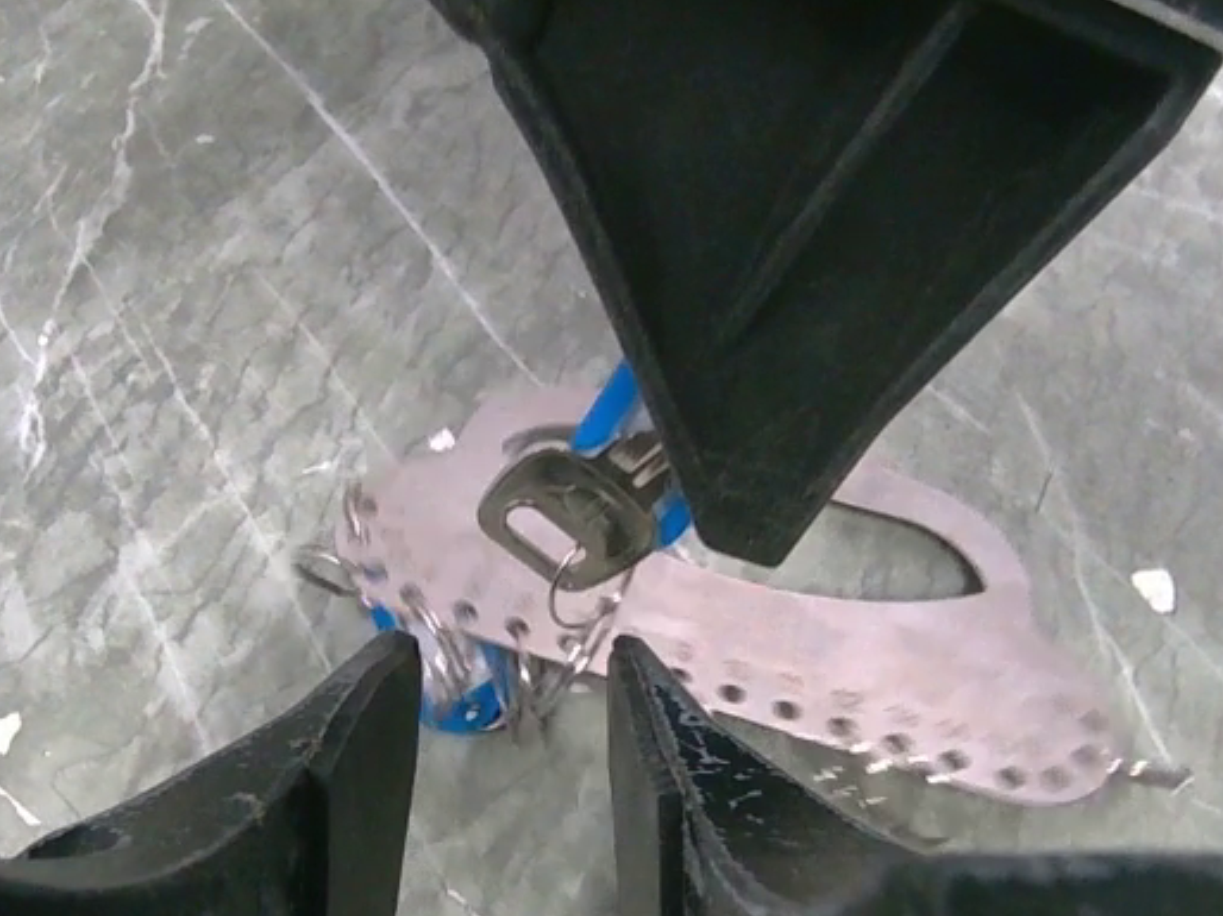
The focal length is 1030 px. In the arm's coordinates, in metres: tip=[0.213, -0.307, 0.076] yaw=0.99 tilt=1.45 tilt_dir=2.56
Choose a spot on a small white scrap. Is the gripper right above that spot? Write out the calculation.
Small white scrap: pixel (1155, 581)
Spot straight below the gripper: (531, 783)
Gap right in the picture ≈ 0.134 m
Gap up in the picture ≈ 0.042 m
Picture right, in the arm's axes = (cos(yaw), sin(yaw)) = (cos(0.99), sin(0.99)) = (0.549, 0.836)
Picture up, in the arm's axes = (-sin(yaw), cos(yaw)) = (-0.836, 0.549)
Move = gap right * picture right + gap up * picture up = 0.134 * (0.549, 0.836) + 0.042 * (-0.836, 0.549) = (0.038, 0.135) m
New position = tip + move = (0.213, -0.307) + (0.038, 0.135) = (0.251, -0.172) m
Distance to move = sqrt(0.038^2 + 0.135^2) = 0.140 m
Lined up (within 0.02 m)? 0.140 >= 0.02, so no
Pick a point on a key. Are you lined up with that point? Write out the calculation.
Key: pixel (596, 496)
Spot straight below the gripper: (531, 783)
Gap right in the picture ≈ 0.013 m
Gap up in the picture ≈ 0.019 m
Picture right, in the arm's axes = (cos(yaw), sin(yaw)) = (cos(0.99), sin(0.99)) = (0.549, 0.836)
Picture up, in the arm's axes = (-sin(yaw), cos(yaw)) = (-0.836, 0.549)
Move = gap right * picture right + gap up * picture up = 0.013 * (0.549, 0.836) + 0.019 * (-0.836, 0.549) = (-0.009, 0.021) m
New position = tip + move = (0.213, -0.307) + (-0.009, 0.021) = (0.204, -0.286) m
Distance to move = sqrt((-0.009)^2 + 0.021^2) = 0.023 m
Lined up (within 0.02 m)? 0.023 >= 0.02, so no
